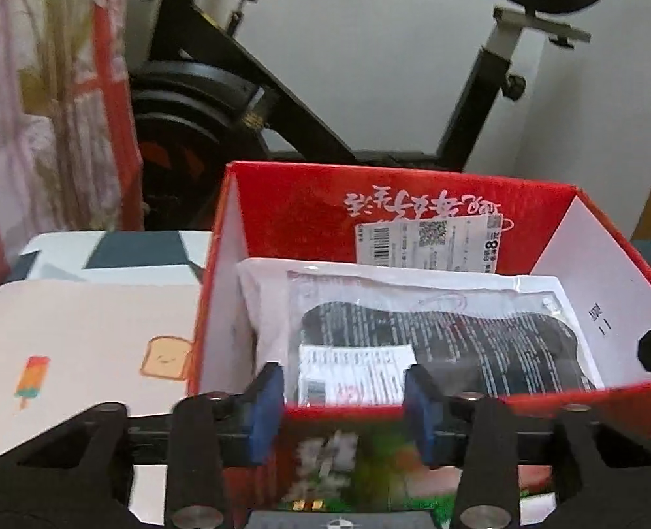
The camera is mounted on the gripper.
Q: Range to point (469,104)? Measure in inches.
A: 33.6
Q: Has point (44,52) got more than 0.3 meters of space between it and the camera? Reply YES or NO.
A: YES
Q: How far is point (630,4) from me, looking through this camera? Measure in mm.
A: 691
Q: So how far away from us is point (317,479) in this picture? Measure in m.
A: 0.225
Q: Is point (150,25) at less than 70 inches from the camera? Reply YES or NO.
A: YES
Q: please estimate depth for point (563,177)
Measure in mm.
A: 997
